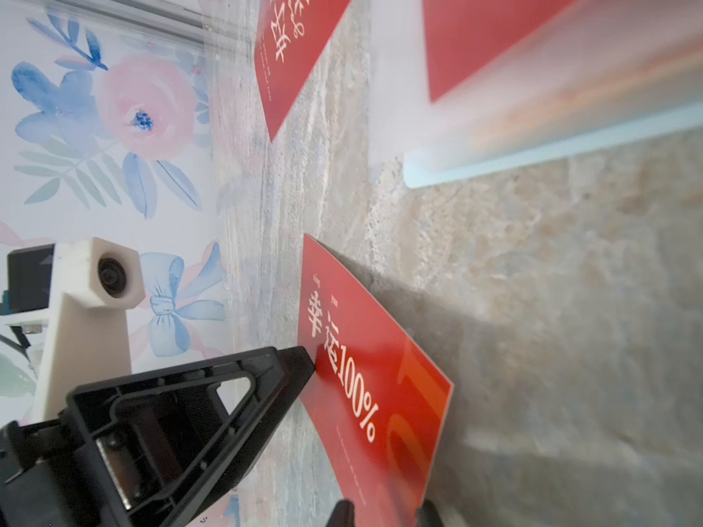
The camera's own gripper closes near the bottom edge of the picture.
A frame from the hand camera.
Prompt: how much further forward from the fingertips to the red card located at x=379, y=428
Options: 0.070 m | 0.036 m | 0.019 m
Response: 0.036 m

